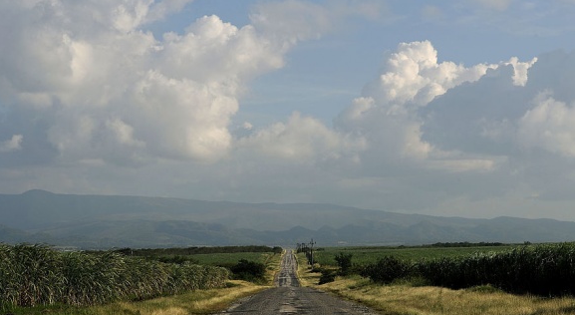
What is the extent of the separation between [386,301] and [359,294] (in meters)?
14.1

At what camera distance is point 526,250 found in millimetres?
45692

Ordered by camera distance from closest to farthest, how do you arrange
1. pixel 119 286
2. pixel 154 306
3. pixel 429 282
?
1. pixel 154 306
2. pixel 119 286
3. pixel 429 282

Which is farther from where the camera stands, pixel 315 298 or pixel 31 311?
pixel 315 298

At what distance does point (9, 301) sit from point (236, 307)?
15612mm

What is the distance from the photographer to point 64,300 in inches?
1421

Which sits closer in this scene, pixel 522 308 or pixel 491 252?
pixel 522 308

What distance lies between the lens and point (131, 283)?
160 feet

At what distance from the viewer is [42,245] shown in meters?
35.5

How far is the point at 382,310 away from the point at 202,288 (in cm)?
4438

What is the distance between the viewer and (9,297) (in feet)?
99.1

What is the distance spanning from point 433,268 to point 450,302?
31.2 m

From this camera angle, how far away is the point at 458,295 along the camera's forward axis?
4246 centimetres

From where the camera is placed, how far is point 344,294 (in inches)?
2415

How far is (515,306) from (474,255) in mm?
26715

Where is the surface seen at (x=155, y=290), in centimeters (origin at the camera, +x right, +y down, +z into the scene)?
(-1234, 1248, 5697)

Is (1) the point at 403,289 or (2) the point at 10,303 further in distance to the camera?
(1) the point at 403,289

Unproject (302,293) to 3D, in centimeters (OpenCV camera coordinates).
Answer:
(155, 1414, 6329)

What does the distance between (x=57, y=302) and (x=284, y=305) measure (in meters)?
14.4

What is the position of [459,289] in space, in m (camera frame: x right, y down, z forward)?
(14.73, 11.28, 52.10)

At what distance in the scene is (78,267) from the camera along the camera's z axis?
37.9m

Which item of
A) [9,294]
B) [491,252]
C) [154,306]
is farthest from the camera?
[491,252]

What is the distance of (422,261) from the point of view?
7378 centimetres
